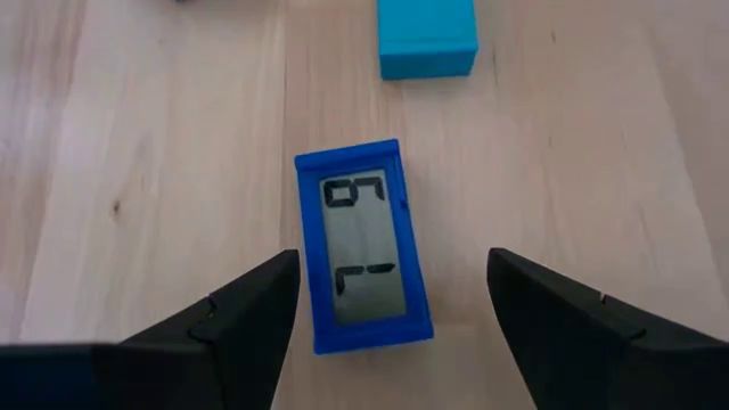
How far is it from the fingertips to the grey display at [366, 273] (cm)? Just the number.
1.1
